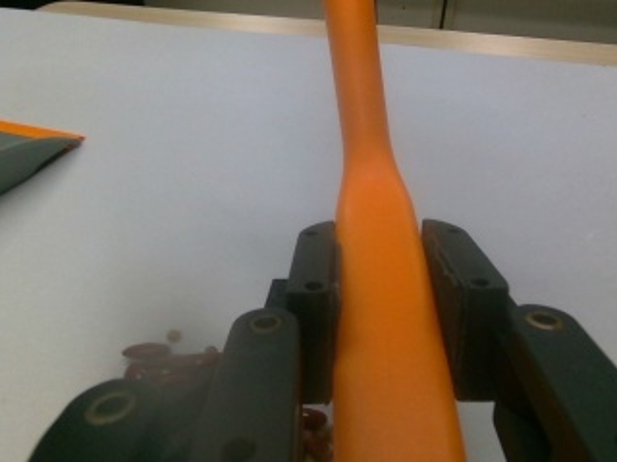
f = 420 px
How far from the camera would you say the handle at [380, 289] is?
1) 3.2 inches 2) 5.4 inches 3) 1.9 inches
1

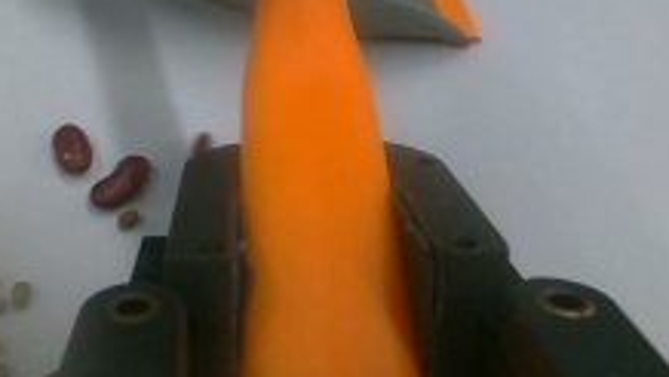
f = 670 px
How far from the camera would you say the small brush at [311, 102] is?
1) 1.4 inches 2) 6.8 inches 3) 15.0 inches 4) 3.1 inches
4

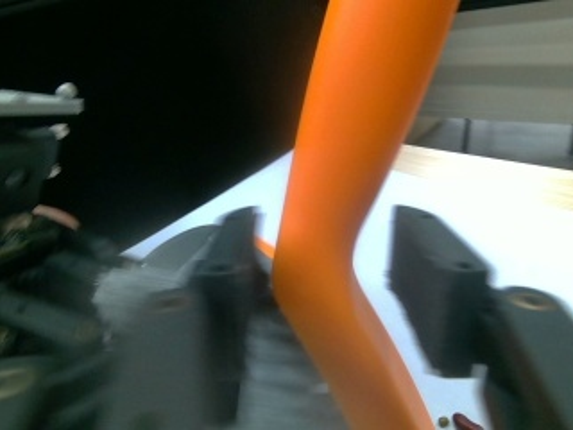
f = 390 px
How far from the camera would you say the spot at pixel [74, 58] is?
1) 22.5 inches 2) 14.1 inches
1

